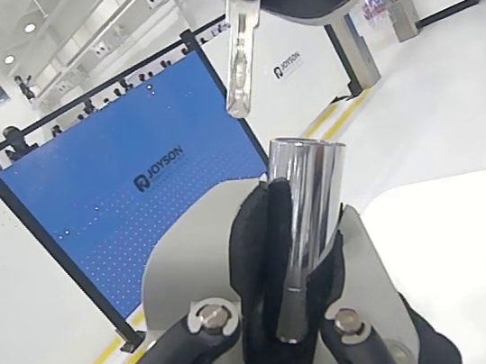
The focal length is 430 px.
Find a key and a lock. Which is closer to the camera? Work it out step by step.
Key: at (243, 61), depth ≈ 13.0 cm
Lock: at (307, 215), depth ≈ 10.3 cm
Depths: 10.3 < 13.0
Answer: lock
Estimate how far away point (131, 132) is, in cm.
245.9
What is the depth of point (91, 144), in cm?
232.7
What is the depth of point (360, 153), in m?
2.776
